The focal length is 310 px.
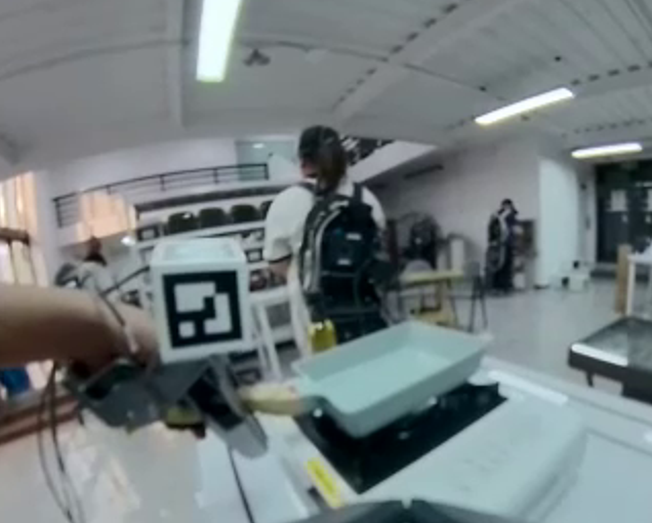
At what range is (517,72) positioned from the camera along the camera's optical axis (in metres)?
3.026

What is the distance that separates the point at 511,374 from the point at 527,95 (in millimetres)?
4521

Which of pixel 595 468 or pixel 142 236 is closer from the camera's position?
pixel 595 468

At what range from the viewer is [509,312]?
3530 millimetres

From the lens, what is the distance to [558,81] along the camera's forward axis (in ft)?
9.869

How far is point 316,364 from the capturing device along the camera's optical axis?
0.412m

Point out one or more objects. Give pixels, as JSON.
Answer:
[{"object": "pale teal rectangular pan", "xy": [386, 374]}]

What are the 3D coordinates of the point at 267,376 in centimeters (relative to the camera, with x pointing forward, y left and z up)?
(277.3, 57.5, -103.2)

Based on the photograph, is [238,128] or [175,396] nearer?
[175,396]

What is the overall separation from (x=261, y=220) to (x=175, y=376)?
3565 millimetres

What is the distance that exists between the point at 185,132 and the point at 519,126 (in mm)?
4877

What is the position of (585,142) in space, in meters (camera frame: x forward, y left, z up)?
(4.511, -4.501, 2.546)

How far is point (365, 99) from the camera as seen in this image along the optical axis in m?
3.566

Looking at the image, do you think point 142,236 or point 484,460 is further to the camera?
point 142,236

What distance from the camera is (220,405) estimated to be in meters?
0.244

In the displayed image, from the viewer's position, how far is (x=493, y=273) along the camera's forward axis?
4.771 metres

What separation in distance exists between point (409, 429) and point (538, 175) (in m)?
5.720

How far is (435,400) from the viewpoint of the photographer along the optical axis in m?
0.328
